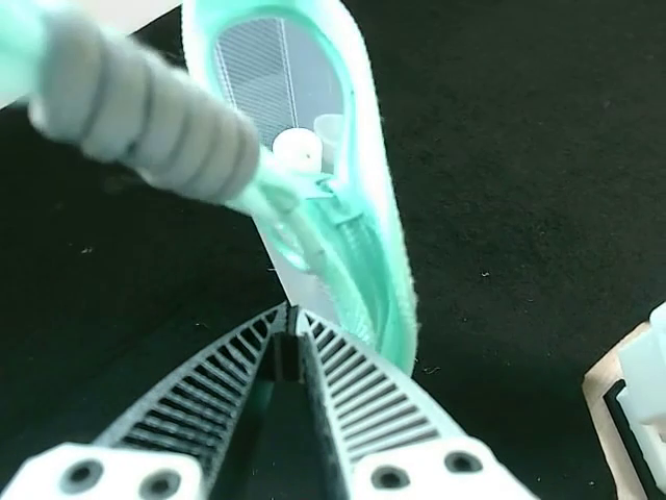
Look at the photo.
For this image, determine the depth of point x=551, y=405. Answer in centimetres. 27.6 cm
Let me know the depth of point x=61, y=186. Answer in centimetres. 35.2 cm
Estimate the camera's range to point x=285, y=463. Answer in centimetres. 27.8 cm
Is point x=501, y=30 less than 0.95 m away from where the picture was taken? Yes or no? yes
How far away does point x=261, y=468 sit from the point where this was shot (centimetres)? 27.8 cm
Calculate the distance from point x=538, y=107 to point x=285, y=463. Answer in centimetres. 30.7 cm
